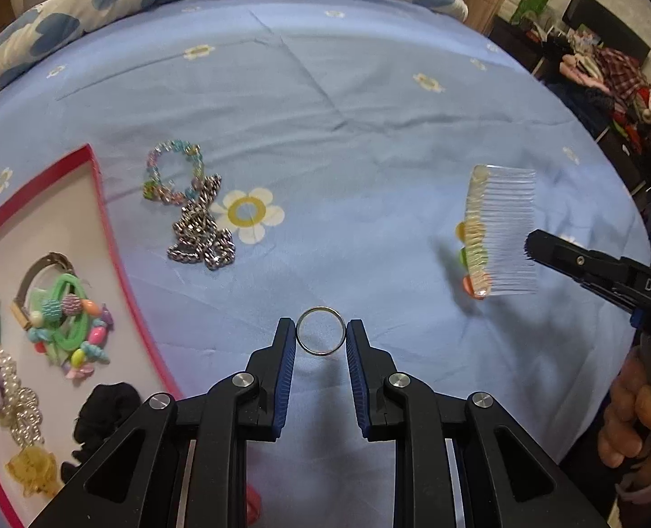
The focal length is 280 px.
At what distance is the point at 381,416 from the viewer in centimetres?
6.9

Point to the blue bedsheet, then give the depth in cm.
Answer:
[377, 150], 23.2 cm

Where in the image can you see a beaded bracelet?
[172, 172]

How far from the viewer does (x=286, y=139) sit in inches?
8.61

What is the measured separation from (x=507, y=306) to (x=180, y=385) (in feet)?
0.728

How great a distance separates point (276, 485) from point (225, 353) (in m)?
0.077

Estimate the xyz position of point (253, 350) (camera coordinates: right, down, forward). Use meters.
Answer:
(-0.038, 0.046, 0.141)

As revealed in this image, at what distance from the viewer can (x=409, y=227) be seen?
0.646 feet

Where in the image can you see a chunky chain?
[202, 239]

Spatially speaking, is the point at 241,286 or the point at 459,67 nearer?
the point at 241,286

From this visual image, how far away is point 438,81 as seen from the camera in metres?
0.340

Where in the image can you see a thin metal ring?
[322, 332]

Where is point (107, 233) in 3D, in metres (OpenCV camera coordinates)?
(-0.154, -0.021, 0.152)

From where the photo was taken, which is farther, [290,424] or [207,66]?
[207,66]

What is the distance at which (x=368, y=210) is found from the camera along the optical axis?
19.8 centimetres

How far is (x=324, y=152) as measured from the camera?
8.62 inches

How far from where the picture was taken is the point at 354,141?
0.232 metres

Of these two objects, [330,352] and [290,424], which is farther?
[330,352]

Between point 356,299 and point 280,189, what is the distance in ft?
0.312

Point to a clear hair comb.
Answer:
(502, 230)

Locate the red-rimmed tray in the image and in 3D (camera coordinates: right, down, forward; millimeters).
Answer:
(120, 267), at (-131, 3, 144)

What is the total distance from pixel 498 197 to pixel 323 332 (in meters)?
0.138

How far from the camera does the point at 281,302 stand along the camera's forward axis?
0.513ft
